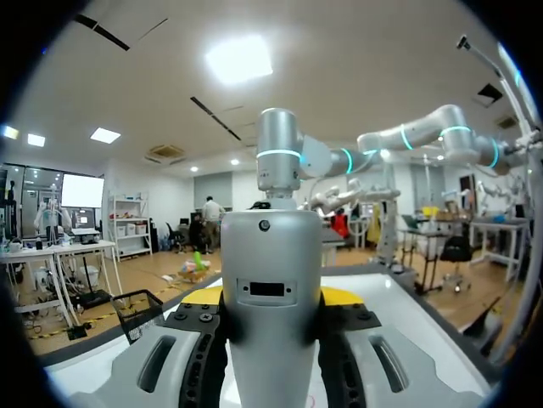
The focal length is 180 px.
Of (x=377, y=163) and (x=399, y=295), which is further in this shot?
(x=377, y=163)

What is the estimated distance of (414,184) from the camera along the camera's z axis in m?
4.129

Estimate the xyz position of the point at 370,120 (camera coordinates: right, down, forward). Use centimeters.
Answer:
(172.1, -163.5, 264.6)

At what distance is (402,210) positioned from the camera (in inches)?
169.68

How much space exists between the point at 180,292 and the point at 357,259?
3.227 metres

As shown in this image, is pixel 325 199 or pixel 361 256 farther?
pixel 361 256

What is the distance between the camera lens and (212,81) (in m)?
1.704

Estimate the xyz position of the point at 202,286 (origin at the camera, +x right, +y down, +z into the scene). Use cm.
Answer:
(-24.4, 25.2, 52.6)

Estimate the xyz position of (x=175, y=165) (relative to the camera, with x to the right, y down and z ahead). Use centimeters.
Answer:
(-288.9, -129.2, 448.7)

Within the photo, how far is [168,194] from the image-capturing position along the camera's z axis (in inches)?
194.51

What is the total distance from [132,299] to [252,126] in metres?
3.305

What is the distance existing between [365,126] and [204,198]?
5.033 metres

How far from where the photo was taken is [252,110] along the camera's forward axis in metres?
2.524

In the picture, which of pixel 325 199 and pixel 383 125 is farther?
pixel 383 125

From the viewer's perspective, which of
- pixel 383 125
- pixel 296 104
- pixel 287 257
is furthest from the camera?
pixel 383 125

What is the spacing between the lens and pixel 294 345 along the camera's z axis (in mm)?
70

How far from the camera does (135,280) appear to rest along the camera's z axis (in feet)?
6.747

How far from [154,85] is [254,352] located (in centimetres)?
264.8

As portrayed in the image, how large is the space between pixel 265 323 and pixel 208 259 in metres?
4.208

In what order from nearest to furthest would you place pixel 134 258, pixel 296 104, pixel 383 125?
pixel 296 104
pixel 383 125
pixel 134 258

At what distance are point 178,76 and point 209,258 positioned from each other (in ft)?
12.045

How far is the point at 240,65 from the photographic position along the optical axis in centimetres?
142.9

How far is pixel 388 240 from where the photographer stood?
190.4 cm
